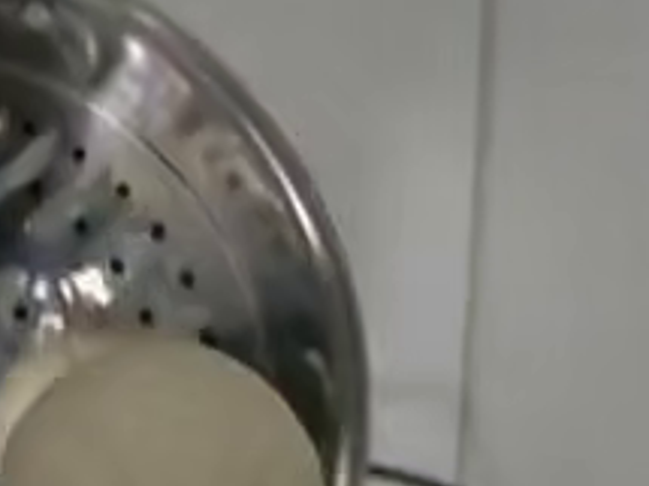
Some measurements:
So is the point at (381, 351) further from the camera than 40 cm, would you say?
Yes

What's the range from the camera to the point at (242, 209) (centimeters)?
It's about 36.2 cm away.

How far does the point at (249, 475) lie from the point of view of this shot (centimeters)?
Somewhere near 22.6 cm.

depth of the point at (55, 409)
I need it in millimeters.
About 224 mm from the camera.

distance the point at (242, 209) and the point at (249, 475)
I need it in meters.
0.151 m or so.

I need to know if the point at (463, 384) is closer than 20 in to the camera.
No

